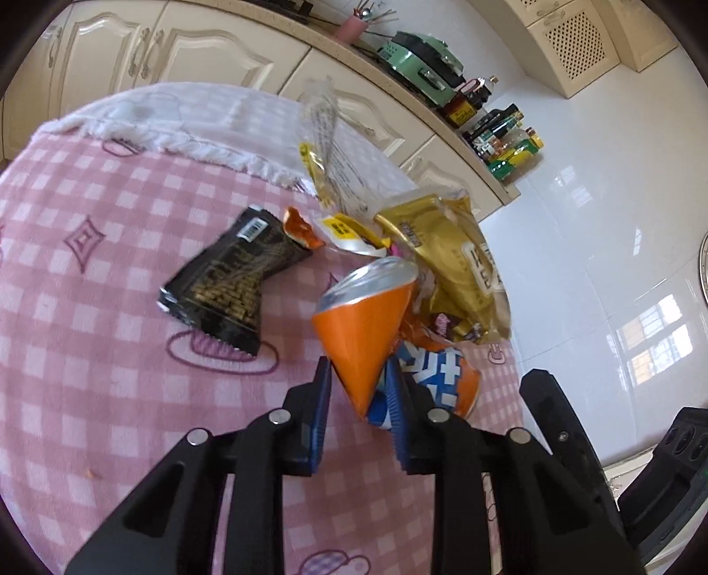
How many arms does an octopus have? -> An octopus has eight arms.
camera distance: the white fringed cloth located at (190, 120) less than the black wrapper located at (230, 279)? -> No.
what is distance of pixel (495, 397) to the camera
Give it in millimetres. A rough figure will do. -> 251
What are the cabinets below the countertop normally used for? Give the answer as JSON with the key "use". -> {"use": "storing kitchen items"}
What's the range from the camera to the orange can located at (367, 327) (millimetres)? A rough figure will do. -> 105
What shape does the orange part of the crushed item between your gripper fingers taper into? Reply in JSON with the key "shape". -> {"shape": "cone"}
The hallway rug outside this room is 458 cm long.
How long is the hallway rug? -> 458 cm
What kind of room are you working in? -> A kitchen
